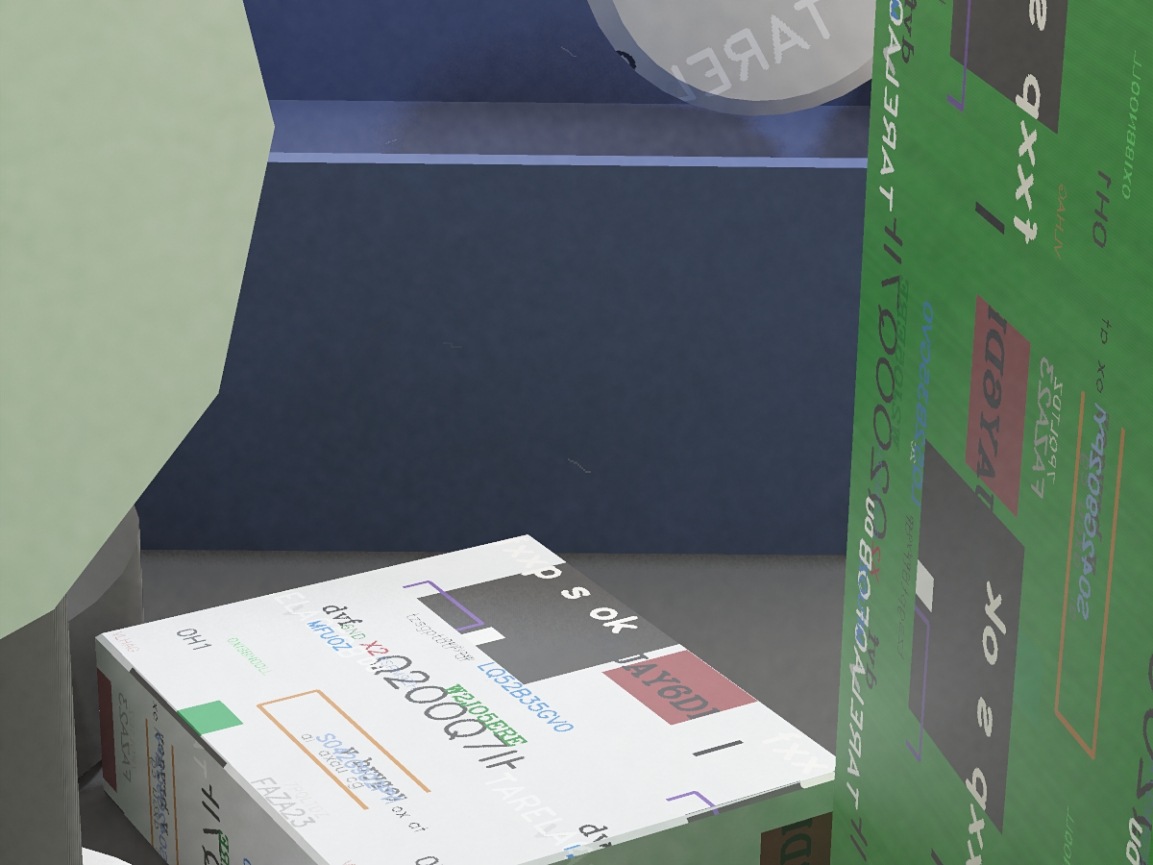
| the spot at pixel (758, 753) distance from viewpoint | 40.7 cm |
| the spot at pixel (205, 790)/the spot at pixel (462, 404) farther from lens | the spot at pixel (462, 404) |
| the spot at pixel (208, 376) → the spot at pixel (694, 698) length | 19.3 cm |
